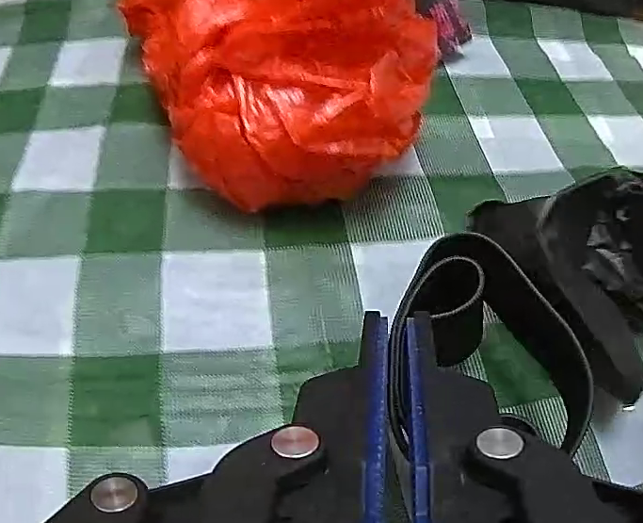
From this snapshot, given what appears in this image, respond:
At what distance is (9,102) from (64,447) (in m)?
0.145

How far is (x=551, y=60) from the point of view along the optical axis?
252 millimetres

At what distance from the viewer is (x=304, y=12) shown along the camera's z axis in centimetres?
14.4

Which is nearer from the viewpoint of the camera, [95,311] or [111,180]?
[95,311]

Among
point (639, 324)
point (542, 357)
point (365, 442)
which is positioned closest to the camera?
point (365, 442)

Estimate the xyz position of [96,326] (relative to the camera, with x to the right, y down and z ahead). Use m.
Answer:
(-0.065, 0.020, 0.157)

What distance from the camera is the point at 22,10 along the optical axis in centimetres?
23.7

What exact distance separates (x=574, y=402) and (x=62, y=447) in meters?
0.131

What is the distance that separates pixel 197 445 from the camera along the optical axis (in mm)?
141

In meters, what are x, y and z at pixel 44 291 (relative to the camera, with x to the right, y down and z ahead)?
(-0.084, 0.011, 0.162)

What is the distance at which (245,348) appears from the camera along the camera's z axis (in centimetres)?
15.8

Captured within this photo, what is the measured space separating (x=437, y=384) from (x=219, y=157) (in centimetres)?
9.8

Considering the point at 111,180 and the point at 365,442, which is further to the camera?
the point at 111,180

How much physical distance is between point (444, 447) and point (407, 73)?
0.388 feet

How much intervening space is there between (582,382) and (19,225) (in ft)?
0.569

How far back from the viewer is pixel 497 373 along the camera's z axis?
0.515 ft

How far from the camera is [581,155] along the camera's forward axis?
21.2 cm

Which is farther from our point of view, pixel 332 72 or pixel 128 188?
pixel 128 188

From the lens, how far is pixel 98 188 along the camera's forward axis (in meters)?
0.186

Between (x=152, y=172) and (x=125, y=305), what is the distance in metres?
0.052

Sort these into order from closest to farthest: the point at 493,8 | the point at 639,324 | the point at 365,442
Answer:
the point at 365,442, the point at 639,324, the point at 493,8

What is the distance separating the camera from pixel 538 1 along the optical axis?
0.269 m

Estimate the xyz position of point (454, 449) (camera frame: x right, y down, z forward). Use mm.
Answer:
(18, 27, 77)
